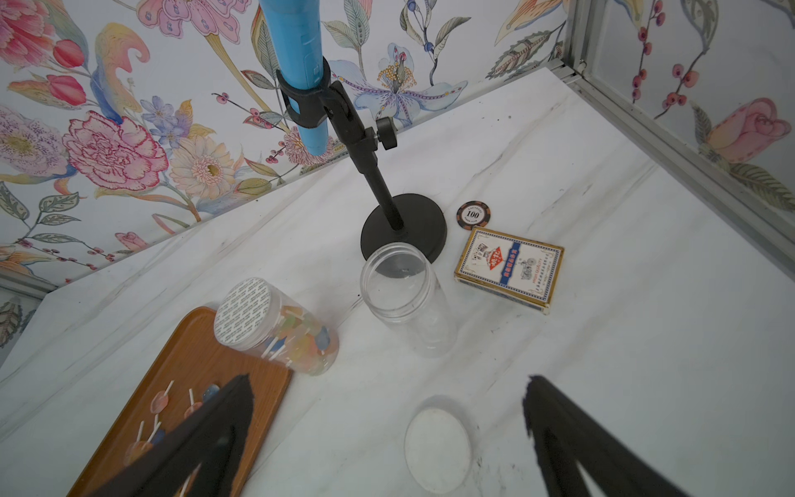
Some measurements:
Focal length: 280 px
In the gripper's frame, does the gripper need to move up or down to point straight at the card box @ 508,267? down
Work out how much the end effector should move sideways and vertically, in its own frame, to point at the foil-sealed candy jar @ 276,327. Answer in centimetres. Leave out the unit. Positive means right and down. [-9.3, 7.4]
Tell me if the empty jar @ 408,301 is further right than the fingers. yes
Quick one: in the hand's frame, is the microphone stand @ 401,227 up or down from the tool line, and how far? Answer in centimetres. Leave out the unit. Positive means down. 5.2
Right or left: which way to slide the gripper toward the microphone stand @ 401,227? right
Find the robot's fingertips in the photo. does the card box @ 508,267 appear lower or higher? higher
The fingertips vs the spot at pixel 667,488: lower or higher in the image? higher
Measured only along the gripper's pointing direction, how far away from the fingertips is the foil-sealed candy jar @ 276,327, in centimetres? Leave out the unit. 10.9
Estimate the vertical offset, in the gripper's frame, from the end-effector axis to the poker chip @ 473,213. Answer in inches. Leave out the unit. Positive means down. 1.5
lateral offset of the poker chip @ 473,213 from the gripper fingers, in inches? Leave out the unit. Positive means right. 4.0
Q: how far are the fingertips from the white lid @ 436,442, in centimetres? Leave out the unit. 17.0
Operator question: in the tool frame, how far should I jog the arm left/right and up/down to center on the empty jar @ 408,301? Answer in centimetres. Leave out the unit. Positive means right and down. [1.2, 2.8]
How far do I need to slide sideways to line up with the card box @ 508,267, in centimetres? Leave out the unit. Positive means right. 11.5
